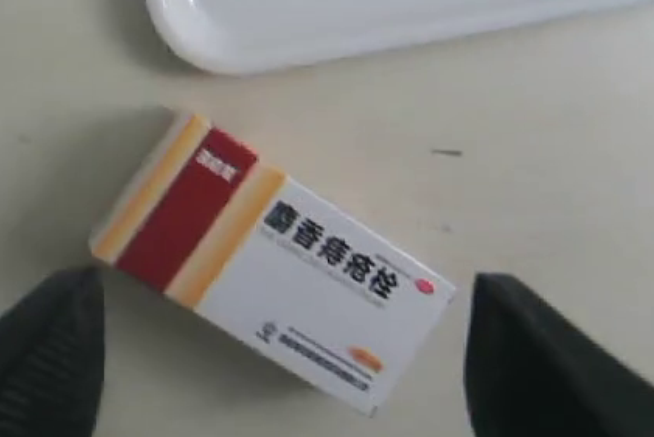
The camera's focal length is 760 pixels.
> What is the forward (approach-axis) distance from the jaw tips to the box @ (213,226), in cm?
13.1
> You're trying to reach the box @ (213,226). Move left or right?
left
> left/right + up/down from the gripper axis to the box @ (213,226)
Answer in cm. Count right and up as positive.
[-2.7, -5.3]
